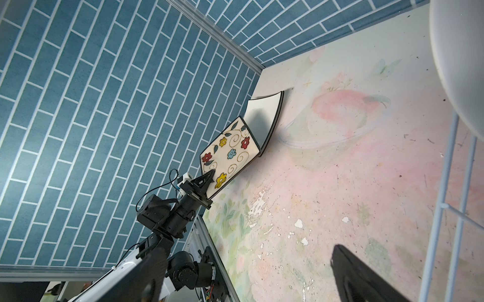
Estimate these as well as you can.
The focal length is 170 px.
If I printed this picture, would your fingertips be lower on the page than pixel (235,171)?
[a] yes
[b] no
a
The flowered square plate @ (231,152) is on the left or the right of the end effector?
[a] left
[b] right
a
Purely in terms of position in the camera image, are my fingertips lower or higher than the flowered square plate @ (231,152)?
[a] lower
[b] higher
a
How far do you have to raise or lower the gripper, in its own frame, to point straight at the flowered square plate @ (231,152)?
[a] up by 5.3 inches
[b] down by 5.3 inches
b
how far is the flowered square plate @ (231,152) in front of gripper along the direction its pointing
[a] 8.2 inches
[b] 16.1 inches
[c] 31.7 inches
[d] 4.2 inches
b
